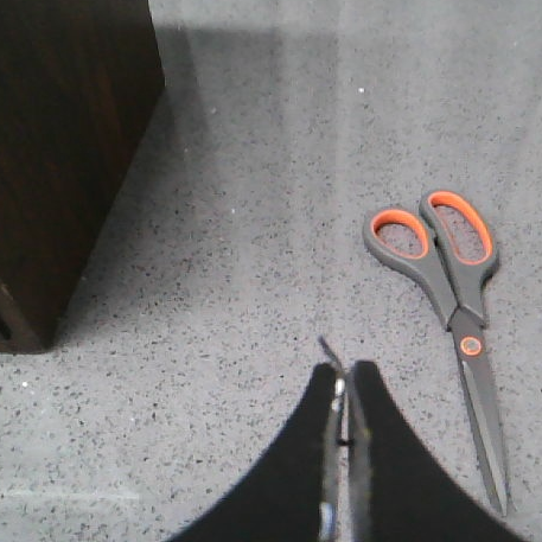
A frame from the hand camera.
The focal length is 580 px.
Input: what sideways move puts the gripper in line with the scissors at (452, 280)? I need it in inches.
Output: From here, 2.4 in right.
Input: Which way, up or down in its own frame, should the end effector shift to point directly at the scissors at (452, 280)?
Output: It's down in the gripper's frame.
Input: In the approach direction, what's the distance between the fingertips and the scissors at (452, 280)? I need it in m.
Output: Still 0.205 m.
